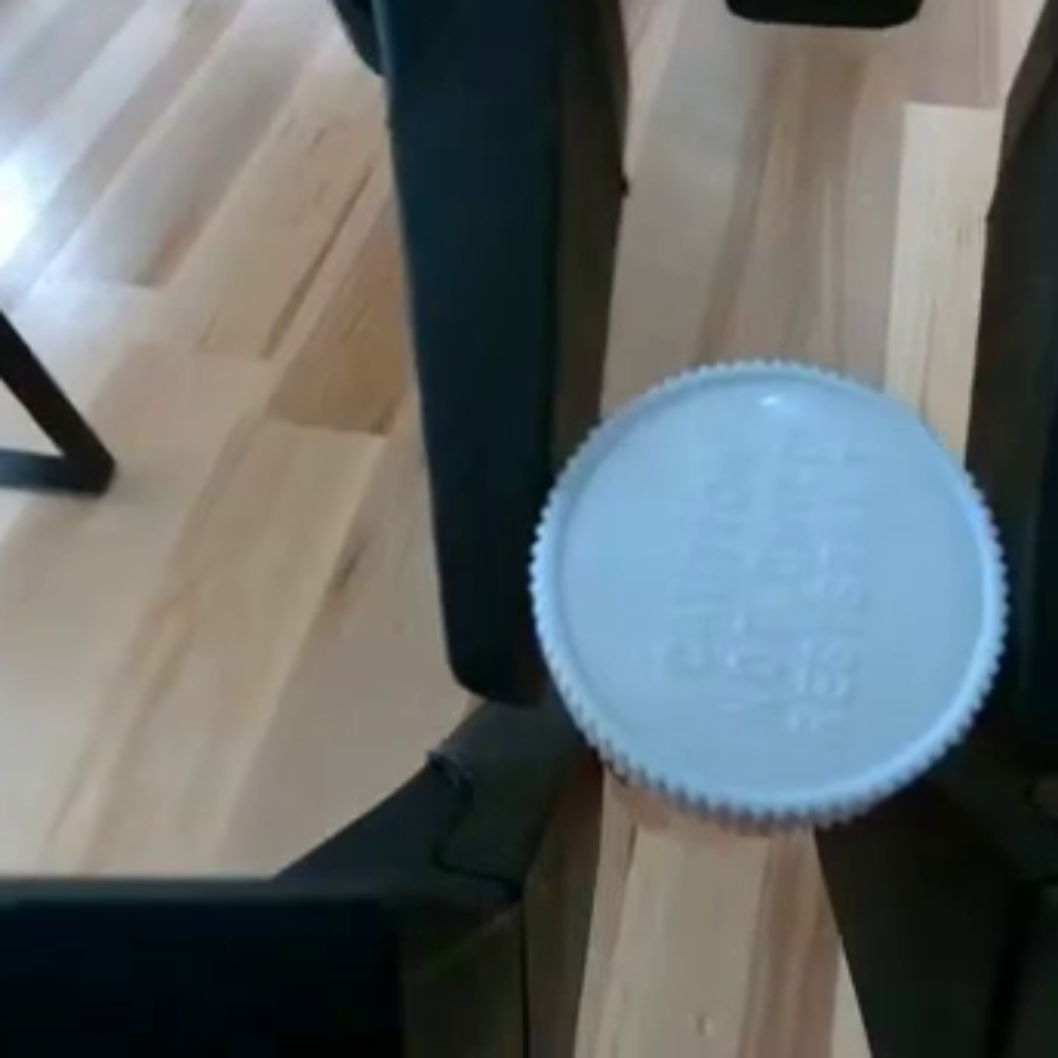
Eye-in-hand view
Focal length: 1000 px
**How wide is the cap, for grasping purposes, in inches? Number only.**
1.2

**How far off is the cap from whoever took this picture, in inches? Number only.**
2.6

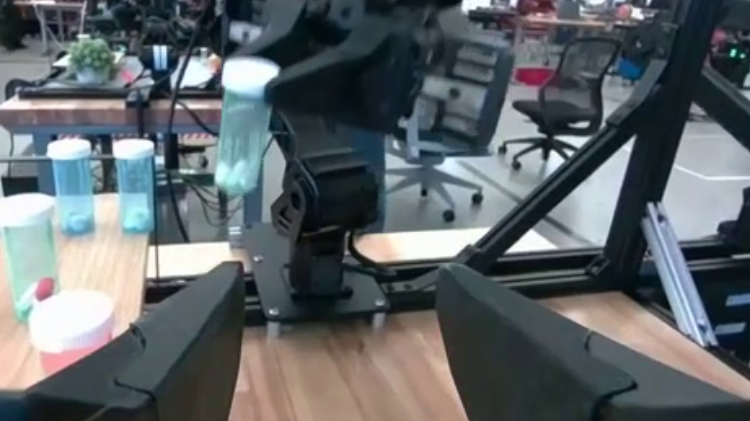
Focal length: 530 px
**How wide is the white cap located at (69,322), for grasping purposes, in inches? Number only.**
1.0

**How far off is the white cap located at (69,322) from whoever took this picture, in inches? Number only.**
6.6

